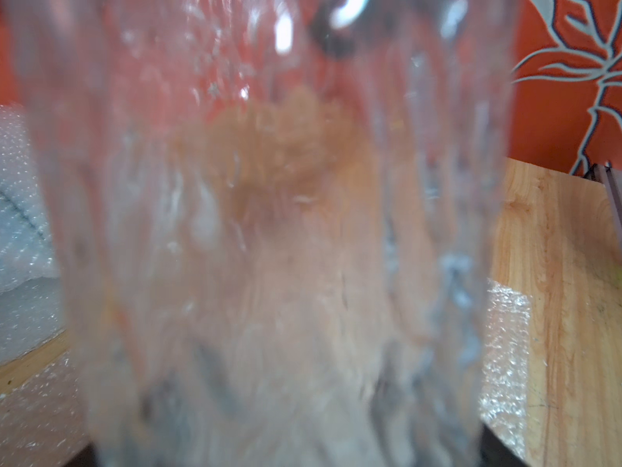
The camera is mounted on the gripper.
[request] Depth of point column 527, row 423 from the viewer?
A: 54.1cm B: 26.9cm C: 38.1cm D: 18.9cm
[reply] D
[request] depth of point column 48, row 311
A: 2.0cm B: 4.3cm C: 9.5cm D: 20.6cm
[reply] D
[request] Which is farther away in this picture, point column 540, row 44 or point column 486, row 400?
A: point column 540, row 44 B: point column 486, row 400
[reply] A
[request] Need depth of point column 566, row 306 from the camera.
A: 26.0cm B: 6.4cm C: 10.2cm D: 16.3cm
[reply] A
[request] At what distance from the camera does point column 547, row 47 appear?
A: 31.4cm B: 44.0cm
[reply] B
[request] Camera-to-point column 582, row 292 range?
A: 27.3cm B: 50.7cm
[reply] A
